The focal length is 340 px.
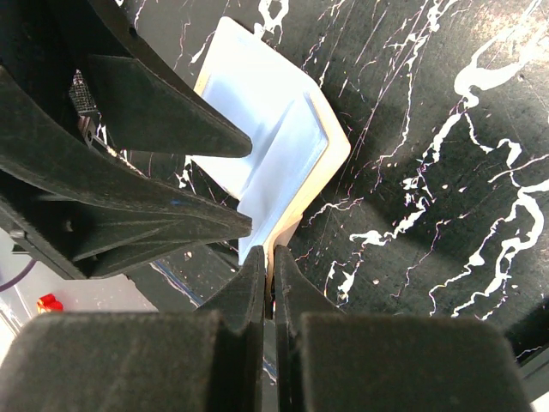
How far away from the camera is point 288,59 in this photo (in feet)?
0.685

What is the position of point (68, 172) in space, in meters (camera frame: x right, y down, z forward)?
(-0.060, -0.011, 0.098)

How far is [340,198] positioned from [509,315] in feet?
0.365

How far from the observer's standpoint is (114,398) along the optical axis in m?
0.029

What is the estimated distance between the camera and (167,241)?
0.160 meters

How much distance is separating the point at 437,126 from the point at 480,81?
0.027 meters

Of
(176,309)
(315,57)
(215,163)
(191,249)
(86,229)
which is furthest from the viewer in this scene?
(176,309)

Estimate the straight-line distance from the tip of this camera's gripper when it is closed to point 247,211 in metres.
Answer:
0.068

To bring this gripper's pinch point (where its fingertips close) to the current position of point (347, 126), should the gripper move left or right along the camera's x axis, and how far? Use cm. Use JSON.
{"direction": "right", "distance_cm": 4.5}

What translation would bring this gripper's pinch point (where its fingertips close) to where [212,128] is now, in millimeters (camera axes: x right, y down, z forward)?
(-31, -62, 27)

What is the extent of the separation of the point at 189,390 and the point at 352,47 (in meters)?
0.196

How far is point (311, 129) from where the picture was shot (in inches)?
6.52

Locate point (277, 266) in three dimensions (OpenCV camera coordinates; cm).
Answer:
(0.1, 1.9, 11.5)

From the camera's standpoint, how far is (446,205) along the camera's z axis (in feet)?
0.596

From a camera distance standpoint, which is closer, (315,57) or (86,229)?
(86,229)

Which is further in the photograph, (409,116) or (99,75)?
(409,116)

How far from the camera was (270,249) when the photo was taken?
150 millimetres

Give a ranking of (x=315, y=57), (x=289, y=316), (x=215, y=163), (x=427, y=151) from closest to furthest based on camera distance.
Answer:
1. (x=289, y=316)
2. (x=427, y=151)
3. (x=315, y=57)
4. (x=215, y=163)

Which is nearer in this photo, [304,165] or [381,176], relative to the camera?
[304,165]

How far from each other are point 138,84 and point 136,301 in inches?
12.05

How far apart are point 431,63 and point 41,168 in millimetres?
174

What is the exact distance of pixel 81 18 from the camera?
0.410 ft

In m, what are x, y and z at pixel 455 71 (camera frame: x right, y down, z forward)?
(0.088, -0.067, 0.163)

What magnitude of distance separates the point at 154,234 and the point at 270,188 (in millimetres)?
68

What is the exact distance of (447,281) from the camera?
19.2 centimetres

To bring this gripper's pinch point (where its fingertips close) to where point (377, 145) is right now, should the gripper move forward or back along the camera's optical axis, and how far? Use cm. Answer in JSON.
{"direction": "forward", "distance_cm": 4.4}

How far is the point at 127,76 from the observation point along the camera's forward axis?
147 millimetres
